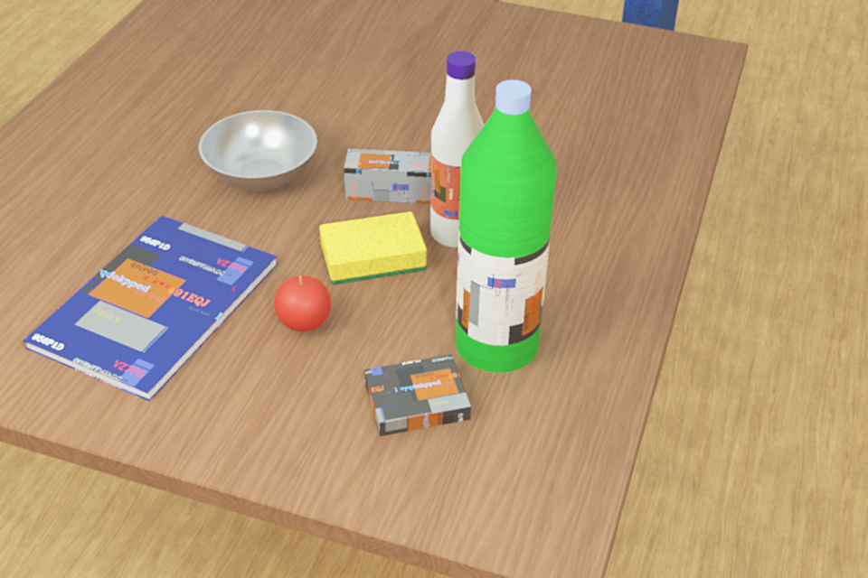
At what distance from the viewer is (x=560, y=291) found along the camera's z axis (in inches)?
49.53

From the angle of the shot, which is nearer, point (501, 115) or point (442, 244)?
point (501, 115)

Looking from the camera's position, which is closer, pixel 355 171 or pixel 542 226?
pixel 542 226

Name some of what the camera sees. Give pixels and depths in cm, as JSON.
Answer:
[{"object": "bowl", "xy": [258, 149], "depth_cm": 143.7}, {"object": "bottle", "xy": [504, 236], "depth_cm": 104.3}]

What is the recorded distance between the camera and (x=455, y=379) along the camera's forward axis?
3.700 feet

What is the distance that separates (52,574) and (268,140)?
3.038ft

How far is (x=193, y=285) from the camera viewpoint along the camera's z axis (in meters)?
1.24

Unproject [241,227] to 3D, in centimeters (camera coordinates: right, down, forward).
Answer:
(-22.6, -7.3, 133.6)

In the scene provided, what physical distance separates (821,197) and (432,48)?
1.41m

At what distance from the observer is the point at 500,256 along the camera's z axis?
3.478ft

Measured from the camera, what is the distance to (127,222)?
1340 millimetres

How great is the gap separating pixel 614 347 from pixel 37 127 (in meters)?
0.81

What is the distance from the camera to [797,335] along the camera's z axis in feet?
7.72

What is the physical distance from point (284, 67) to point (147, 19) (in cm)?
25.4

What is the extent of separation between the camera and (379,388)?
1.12 metres

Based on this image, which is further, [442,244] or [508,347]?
[442,244]

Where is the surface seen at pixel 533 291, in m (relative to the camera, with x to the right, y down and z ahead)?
(0.096, 0.002, 1.103)

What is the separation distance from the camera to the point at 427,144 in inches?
57.67
